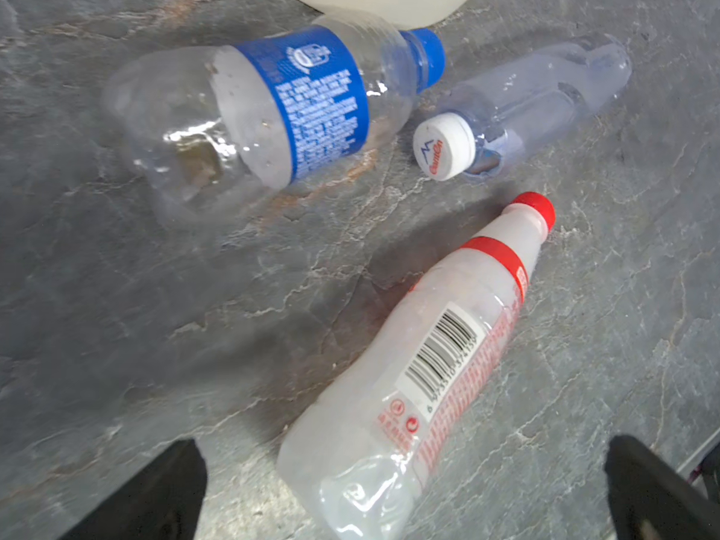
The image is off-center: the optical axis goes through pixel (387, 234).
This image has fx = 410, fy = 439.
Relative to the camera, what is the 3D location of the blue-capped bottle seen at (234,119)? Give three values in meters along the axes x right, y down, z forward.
[-0.057, -0.038, 0.144]
